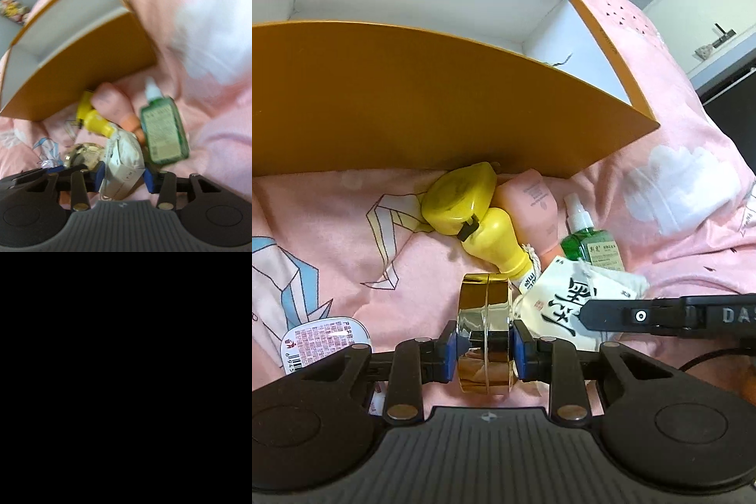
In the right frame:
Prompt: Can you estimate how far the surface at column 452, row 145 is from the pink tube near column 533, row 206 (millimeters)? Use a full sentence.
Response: The pink tube near column 533, row 206 and the surface at column 452, row 145 are 72 millimeters apart.

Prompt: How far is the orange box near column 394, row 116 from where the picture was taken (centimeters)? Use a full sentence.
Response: The camera sees the orange box near column 394, row 116 at a depth of 13.3 centimeters.

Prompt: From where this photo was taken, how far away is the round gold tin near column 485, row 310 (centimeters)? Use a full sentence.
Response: In this image, the depth of the round gold tin near column 485, row 310 is roughly 14.1 centimeters.

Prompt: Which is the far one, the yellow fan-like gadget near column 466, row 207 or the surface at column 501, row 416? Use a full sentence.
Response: From the camera's viewpoint, the farther of the yellow fan-like gadget near column 466, row 207 and the surface at column 501, row 416 is the yellow fan-like gadget near column 466, row 207.

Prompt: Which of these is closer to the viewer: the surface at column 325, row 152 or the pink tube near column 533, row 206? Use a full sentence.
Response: The surface at column 325, row 152 and the pink tube near column 533, row 206 differ in depth, and the closer of them is the surface at column 325, row 152.

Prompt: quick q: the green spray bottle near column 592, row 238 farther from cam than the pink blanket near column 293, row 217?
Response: yes

